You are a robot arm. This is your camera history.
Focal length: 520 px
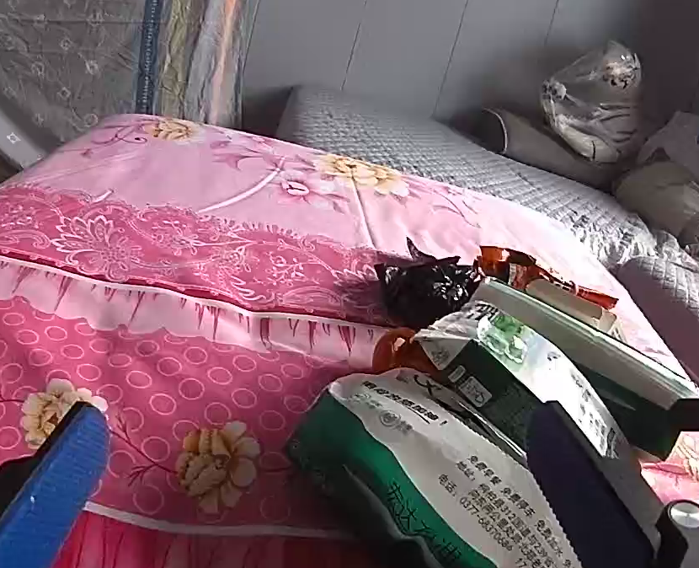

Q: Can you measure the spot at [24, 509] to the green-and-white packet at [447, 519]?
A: About 14.5 centimeters
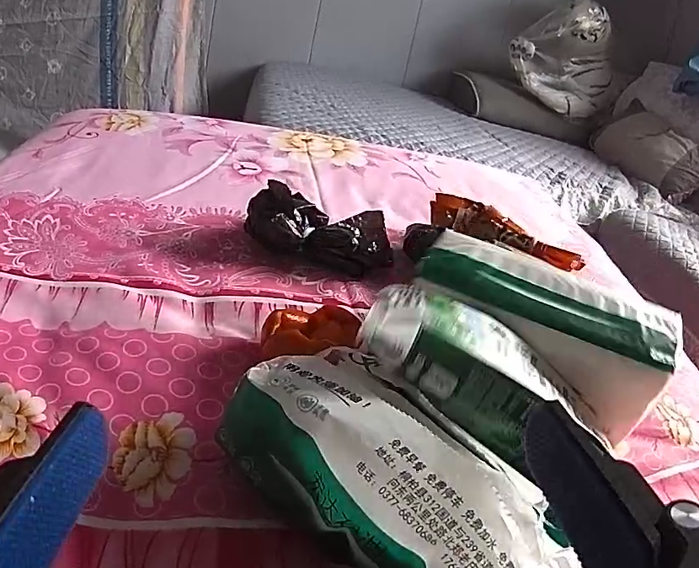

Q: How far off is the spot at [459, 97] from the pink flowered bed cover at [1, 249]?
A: About 187.4 centimeters
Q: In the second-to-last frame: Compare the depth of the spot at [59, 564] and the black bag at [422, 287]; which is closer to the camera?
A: The spot at [59, 564]
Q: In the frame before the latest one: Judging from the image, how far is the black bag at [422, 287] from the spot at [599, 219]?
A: About 128.7 centimeters
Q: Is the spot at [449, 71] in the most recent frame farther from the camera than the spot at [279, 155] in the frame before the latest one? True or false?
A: True
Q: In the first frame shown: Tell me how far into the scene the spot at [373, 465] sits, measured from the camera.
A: About 20.3 centimeters
